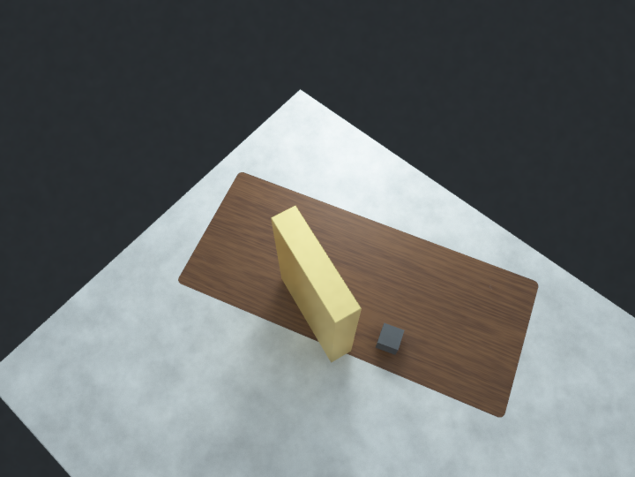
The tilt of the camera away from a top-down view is 25°.
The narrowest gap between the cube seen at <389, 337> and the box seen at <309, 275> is 3.9 cm.
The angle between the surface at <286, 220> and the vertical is 90°.
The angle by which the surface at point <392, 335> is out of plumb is 90°.
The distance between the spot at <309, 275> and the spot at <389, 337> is 22.3 cm.
